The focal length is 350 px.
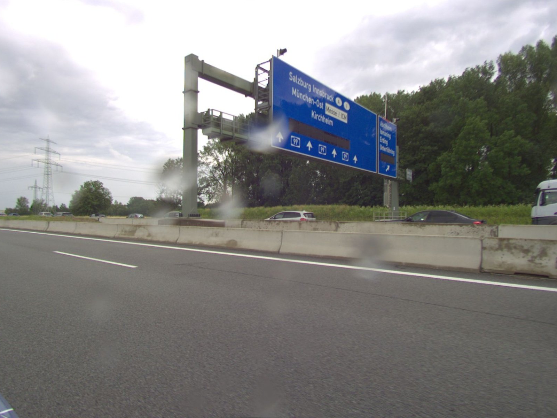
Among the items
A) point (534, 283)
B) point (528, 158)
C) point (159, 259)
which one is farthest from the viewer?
point (528, 158)

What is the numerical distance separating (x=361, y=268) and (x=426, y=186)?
6661cm

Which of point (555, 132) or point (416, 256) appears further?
point (555, 132)

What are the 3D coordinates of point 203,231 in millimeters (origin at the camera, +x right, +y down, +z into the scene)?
(-3293, 963, 14911)

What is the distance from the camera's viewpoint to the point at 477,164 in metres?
66.5

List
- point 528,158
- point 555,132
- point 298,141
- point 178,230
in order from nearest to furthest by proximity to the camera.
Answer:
point 178,230
point 298,141
point 528,158
point 555,132

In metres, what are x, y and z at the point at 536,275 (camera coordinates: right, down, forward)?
(3.27, 0.83, 4.68)

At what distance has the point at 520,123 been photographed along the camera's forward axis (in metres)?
60.0

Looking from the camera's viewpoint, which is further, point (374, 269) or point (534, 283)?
point (374, 269)

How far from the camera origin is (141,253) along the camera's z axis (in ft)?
40.3

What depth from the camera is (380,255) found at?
10067 mm

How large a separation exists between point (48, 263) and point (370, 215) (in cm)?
4604

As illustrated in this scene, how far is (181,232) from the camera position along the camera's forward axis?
1585 centimetres

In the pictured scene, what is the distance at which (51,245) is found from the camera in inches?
623

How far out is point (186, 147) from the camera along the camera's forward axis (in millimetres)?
18751

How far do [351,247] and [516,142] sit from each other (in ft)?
190

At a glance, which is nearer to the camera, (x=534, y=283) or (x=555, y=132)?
(x=534, y=283)

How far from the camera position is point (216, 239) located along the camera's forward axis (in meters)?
14.4

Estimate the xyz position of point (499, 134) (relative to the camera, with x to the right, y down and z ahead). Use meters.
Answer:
(39.60, -13.13, 65.79)

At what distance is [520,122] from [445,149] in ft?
44.8

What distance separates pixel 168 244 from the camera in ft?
52.3

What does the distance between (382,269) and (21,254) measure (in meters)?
12.7

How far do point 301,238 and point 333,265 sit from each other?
2.32 m
